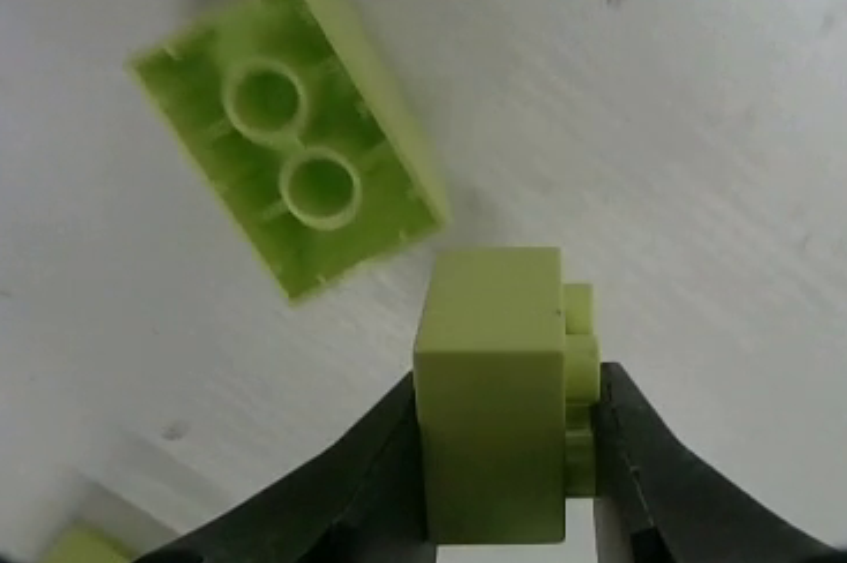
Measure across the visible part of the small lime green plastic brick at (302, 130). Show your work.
True size ≈ 4.6 cm
Endpoints: (222, 7), (383, 255)
Apparent size = √((383 - 222)² + (255 - 7)²) = 296 px
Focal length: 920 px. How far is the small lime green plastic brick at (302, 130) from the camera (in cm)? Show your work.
Distance = focal length × true size / apparent size = 920 × 4.6 / 296 = 14.3 cm
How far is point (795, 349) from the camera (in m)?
0.185
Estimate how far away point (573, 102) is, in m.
0.166
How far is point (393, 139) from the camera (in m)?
0.145
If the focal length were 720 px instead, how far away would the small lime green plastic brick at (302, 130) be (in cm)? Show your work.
Distance = focal length × true size / apparent size = 720 × 4.6 / 296 = 11.2 cm
